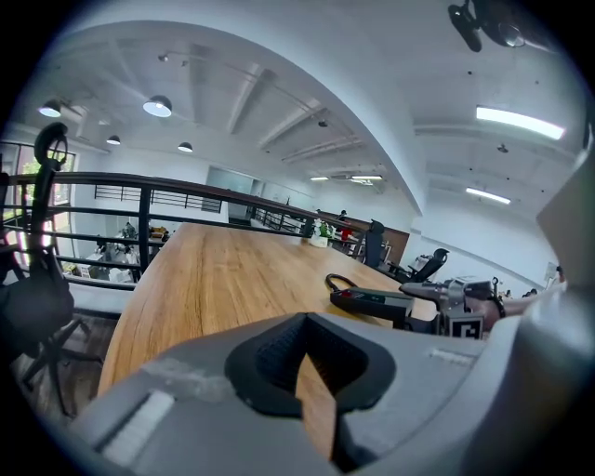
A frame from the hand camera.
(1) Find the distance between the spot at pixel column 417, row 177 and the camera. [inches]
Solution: The depth is 100.7 inches.
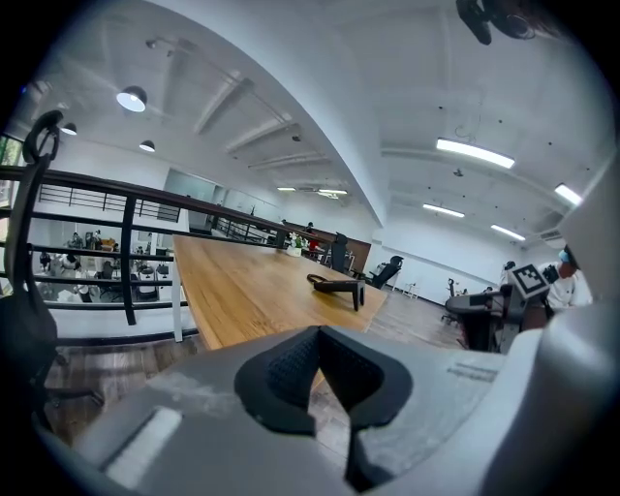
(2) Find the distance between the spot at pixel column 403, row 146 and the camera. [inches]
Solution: The depth is 98.0 inches.
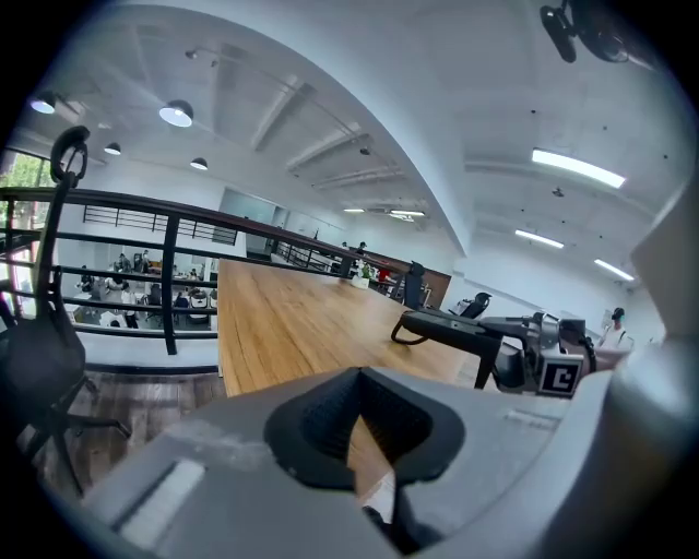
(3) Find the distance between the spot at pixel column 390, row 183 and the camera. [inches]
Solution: The depth is 170.6 inches.
